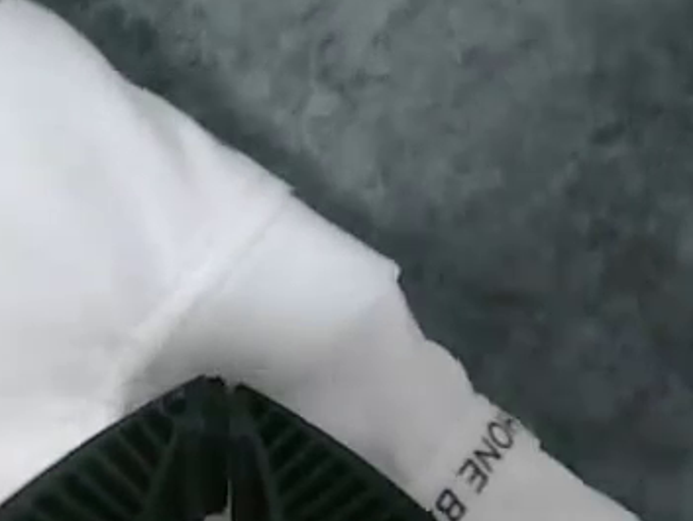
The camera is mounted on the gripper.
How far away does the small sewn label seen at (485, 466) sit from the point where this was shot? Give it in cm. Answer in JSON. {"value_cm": 12.4}
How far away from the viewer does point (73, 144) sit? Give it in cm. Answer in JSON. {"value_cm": 10.6}
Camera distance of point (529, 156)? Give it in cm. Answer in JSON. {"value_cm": 12.9}
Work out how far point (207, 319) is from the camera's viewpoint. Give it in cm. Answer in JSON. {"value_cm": 11.6}
